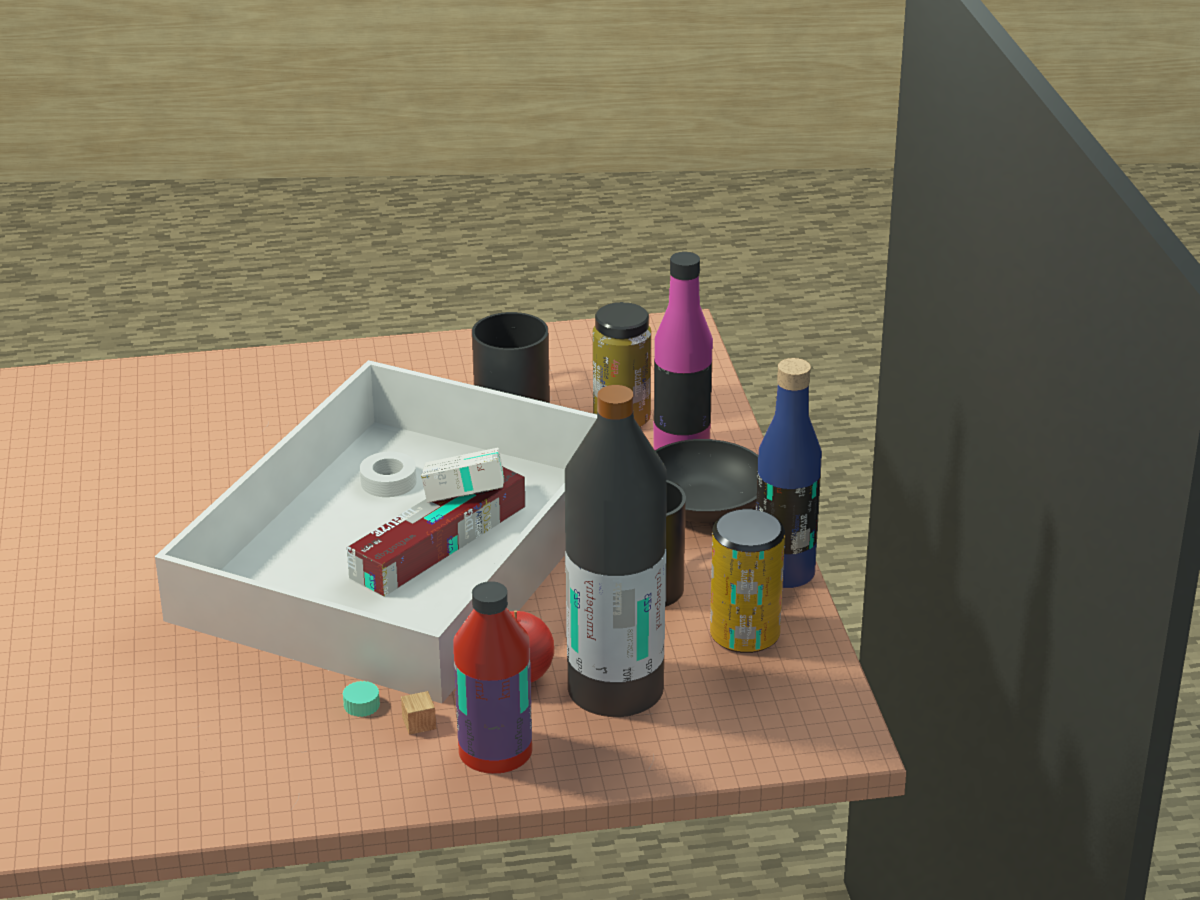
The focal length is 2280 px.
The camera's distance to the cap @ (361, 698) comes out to 6.7 ft.
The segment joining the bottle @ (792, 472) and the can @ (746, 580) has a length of 0.4 ft.
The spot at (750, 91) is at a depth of 16.7 ft.
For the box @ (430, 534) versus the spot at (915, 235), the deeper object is the spot at (915, 235).
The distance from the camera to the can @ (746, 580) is 6.8 ft.
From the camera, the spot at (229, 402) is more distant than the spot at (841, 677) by 1.4 ft.
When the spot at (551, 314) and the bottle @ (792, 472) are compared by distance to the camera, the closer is the bottle @ (792, 472).
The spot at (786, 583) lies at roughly 7.2 ft from the camera.
